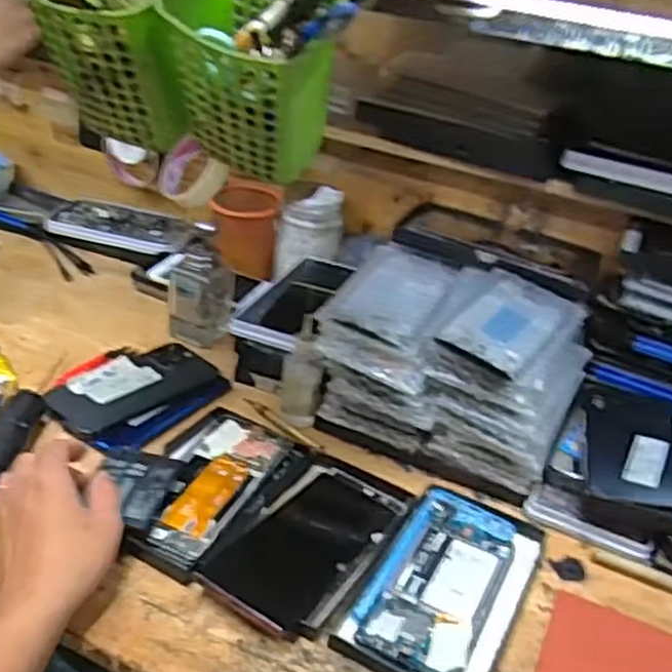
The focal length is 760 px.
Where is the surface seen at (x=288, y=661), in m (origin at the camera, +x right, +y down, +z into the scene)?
(-0.030, 0.210, 0.475)

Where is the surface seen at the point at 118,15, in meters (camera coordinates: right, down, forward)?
(-0.128, -0.186, 0.462)

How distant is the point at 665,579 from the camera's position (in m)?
0.579

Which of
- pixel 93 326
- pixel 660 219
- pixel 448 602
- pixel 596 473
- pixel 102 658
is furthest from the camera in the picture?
pixel 93 326

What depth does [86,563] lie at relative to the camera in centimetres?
46.2

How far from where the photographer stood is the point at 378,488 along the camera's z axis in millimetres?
622

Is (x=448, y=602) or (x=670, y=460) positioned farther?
(x=670, y=460)

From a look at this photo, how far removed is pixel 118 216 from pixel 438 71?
403 mm

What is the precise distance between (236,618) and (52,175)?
735mm

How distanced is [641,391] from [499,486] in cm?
18.7

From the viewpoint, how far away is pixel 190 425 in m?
0.646

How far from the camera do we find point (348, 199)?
0.867m

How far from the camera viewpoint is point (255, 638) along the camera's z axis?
484 millimetres

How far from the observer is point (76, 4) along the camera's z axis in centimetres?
47.0

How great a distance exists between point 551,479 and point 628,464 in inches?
2.37

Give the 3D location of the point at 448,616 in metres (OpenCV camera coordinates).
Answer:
(0.077, 0.190, 0.506)

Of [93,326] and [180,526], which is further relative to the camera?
[93,326]

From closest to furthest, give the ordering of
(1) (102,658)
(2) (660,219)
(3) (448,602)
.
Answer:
(1) (102,658) < (3) (448,602) < (2) (660,219)

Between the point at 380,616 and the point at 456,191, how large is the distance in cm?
50.0

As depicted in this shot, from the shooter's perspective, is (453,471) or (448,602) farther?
(453,471)

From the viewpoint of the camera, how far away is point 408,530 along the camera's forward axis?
57.5 cm

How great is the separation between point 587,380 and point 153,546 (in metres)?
0.432

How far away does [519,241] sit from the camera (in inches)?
31.42
